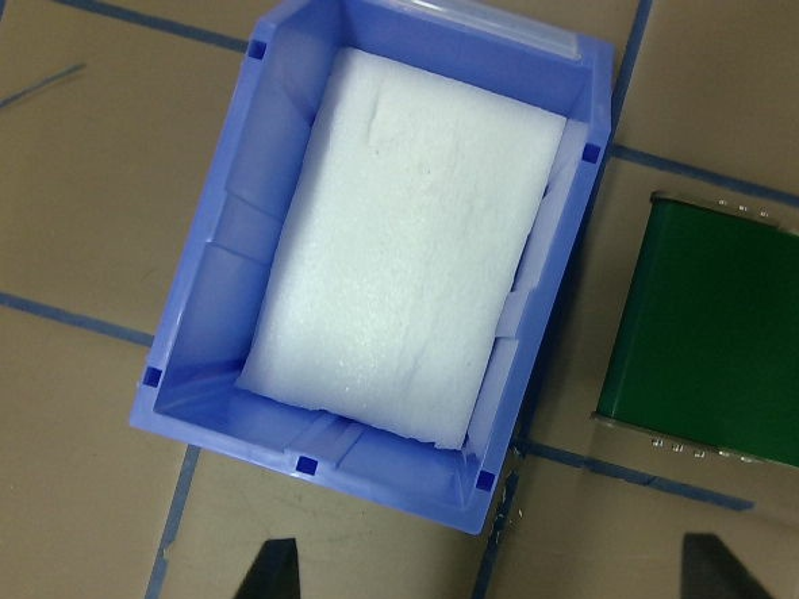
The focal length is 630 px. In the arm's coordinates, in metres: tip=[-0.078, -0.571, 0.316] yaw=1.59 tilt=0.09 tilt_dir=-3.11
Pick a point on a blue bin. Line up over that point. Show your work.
Blue bin: pixel (550, 68)
Where the gripper would land: (454, 402)
Offset right in the image ≈ 0.066 m
Offset up in the image ≈ 0.229 m
Image right, in the arm's axes = (cos(yaw), sin(yaw)) = (cos(1.59), sin(1.59)) = (-0.019, 1.000)
Image up, in the arm's axes = (-sin(yaw), cos(yaw)) = (-1.000, -0.019)
Move = offset right × image right + offset up × image up = 0.066 × (-0.019, 1.000) + 0.229 × (-1.000, -0.019) = (-0.230, 0.062) m
Goal = tip + move = (-0.078, -0.571) + (-0.230, 0.062) = (-0.308, -0.509) m
Distance to move = √((-0.230)² + 0.062²) = 0.238 m
Lined up to begin with (within 0.02 m)? 0.238 ≥ 0.02, so no
